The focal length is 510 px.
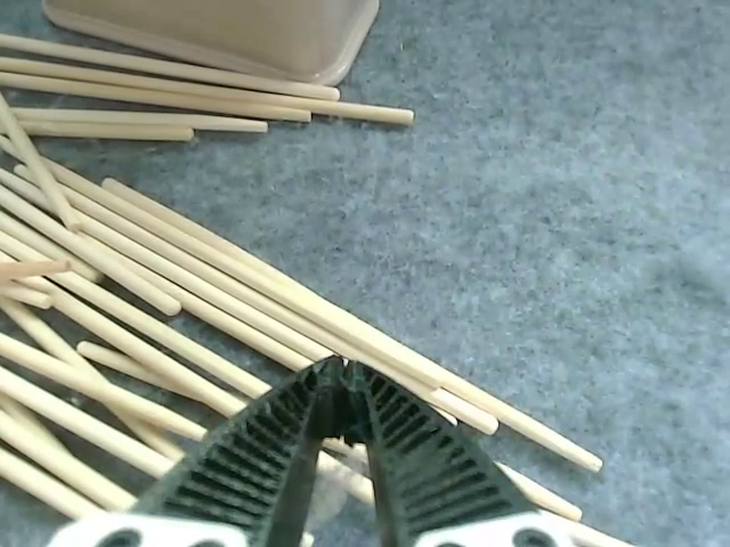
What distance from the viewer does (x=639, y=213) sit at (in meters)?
0.193

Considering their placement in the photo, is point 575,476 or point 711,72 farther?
point 711,72

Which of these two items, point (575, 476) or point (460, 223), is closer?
point (575, 476)

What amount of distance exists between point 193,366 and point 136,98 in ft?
0.376

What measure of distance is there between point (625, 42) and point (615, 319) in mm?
134

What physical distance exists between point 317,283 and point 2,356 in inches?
3.94

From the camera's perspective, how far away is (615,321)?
6.89 inches

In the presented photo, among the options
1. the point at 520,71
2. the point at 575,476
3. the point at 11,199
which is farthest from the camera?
the point at 520,71

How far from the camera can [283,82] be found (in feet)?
0.685

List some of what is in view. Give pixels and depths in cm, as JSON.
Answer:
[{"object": "basket", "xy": [228, 29], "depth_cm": 20.0}]

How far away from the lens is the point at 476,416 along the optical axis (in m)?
0.156

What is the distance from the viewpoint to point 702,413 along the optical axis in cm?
16.3

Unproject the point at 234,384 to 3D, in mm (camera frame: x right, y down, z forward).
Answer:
(-44, 34, 156)

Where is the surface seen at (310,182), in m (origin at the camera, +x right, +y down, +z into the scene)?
(-0.026, -0.035, 0.195)

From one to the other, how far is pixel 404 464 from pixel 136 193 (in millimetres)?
147

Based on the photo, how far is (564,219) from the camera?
0.625ft

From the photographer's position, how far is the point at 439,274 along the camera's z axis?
180mm

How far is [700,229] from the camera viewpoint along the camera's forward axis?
191mm
